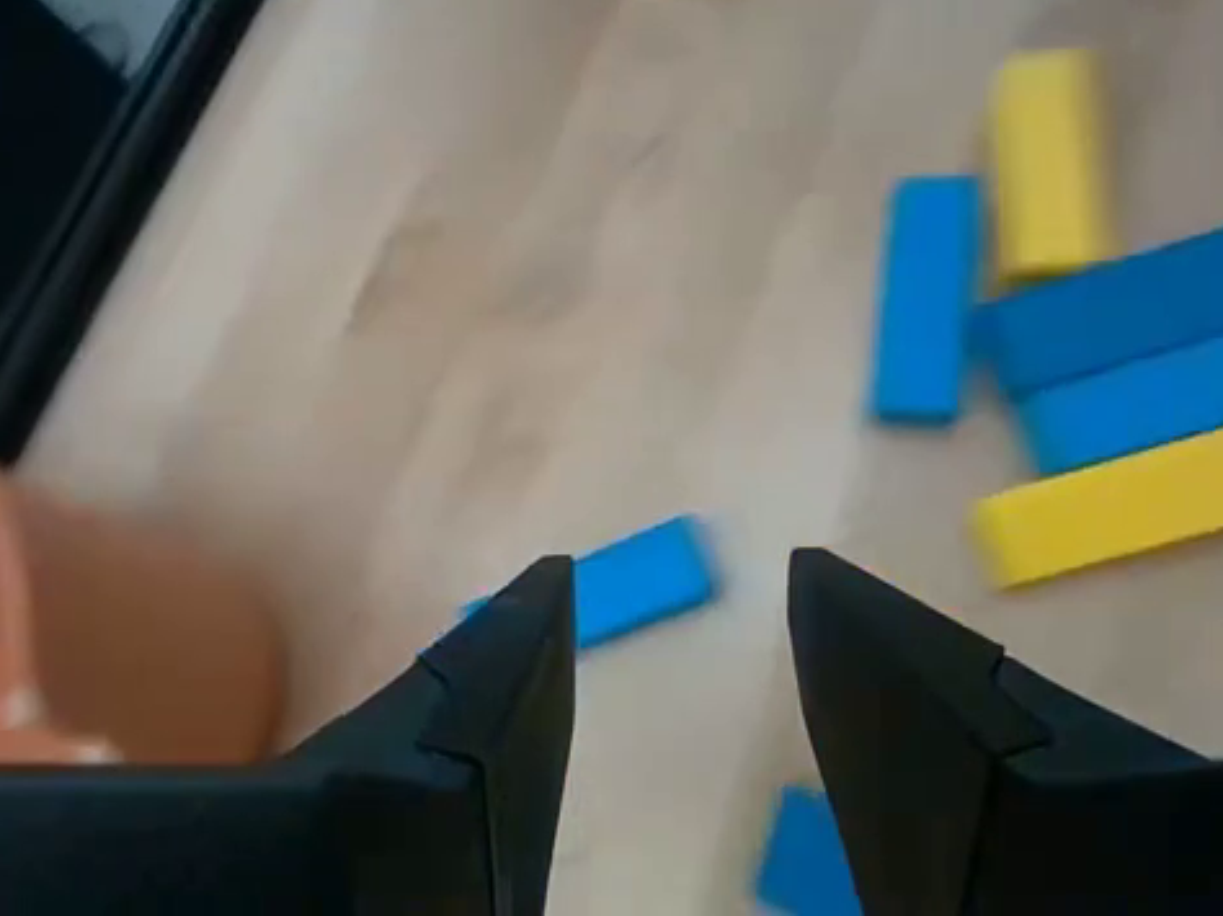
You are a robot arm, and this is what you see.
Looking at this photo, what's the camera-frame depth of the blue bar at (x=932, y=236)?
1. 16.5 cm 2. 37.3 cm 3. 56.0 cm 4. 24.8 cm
4
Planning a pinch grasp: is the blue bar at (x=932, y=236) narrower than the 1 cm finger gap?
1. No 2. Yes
1
